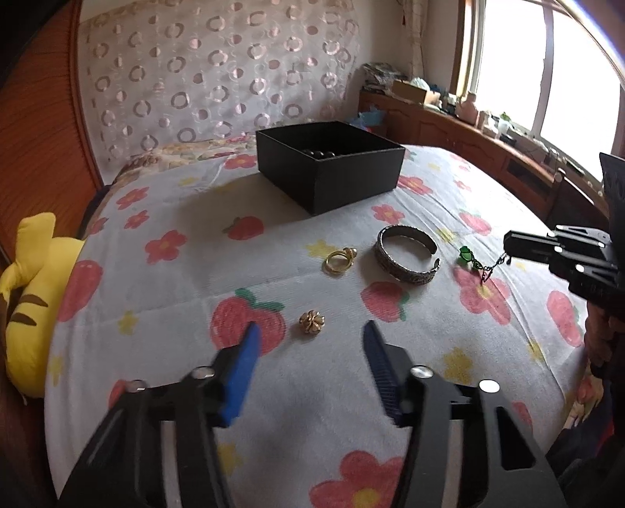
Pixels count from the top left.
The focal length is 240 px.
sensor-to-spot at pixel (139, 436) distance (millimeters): 40
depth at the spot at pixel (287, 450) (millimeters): 95
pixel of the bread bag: no bread bag in view
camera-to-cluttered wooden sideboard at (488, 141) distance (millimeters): 955
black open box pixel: (330, 164)
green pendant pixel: (466, 255)
